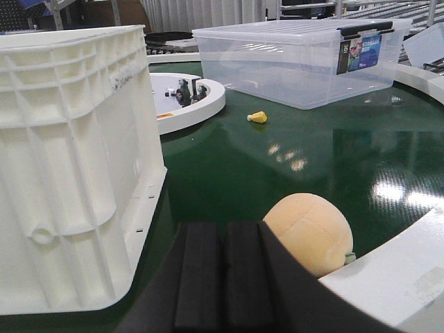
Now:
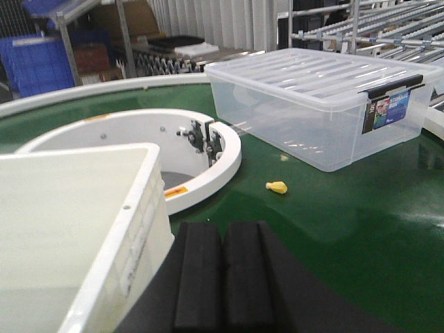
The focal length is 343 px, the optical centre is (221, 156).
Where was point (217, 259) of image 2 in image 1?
on the gripper
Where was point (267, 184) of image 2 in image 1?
[248, 117]
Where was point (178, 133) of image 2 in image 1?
[167, 94]
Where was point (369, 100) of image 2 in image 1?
[342, 37]
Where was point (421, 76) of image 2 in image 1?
[390, 22]
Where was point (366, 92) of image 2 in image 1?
[339, 30]
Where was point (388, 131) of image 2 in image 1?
[362, 79]
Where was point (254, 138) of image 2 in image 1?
[239, 93]
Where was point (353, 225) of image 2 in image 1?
[324, 138]
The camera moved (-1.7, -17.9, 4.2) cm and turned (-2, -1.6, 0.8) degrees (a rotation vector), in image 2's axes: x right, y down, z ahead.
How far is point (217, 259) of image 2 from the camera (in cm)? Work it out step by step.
Match in image 1: it moves with the camera, so can't triangulate
Depth ≈ 9.9 cm
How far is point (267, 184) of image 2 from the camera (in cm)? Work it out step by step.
Match in image 1: (248, 117)
Lens distortion: small
Corrected for the turn = (248, 117) rotated by (2, 1.6, -0.8) degrees = (257, 104)
Shift in y = 104 - 184 = -80 px
Pixels from centre = 104 - 156 = -52 px
Depth = (focal length * move down - pixels from centre * move ahead) / shift = (343 * (-17.9) - (-52) * 4.2) / (-80) = (-6139.7 - (-218.4)) / (-80) = -5921.3 / (-80) = 74.0 cm
